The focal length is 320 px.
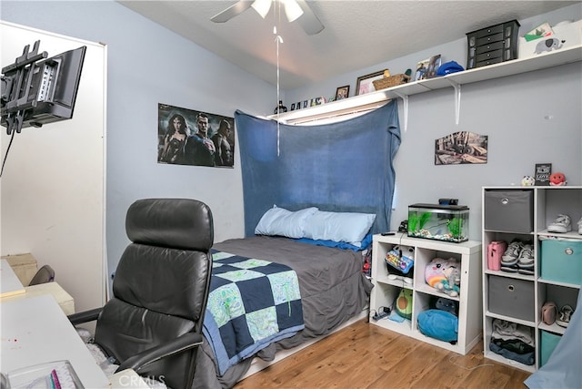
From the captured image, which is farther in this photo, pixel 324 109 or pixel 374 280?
pixel 324 109

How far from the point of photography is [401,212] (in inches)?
121

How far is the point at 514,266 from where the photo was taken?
2.17 meters

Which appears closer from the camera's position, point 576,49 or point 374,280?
point 576,49

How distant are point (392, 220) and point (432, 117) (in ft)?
3.35

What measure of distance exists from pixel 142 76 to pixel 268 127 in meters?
1.52

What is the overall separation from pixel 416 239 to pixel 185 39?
113 inches

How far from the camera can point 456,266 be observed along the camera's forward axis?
8.12 ft

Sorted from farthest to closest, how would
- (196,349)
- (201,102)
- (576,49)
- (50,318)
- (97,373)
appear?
(201,102) > (576,49) > (196,349) > (50,318) > (97,373)

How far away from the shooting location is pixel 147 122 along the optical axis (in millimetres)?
2896

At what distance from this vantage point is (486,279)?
2.27 metres

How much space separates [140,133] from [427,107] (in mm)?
2625

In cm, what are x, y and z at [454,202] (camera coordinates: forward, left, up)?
(264, -136, -7)

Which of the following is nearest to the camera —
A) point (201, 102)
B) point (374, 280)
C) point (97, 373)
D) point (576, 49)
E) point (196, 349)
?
point (97, 373)

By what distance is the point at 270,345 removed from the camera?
6.44 ft

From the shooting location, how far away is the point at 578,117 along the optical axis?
2.16m

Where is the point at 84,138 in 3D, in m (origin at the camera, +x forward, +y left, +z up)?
(2.07, 1.35, 0.36)

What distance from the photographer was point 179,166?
313cm

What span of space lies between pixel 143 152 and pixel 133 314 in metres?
1.86

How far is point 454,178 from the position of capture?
2738 mm

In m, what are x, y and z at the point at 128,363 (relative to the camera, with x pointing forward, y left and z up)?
(1.03, 0.53, -0.54)

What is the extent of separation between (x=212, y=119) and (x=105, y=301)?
1998mm

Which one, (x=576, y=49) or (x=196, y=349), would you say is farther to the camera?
(x=576, y=49)
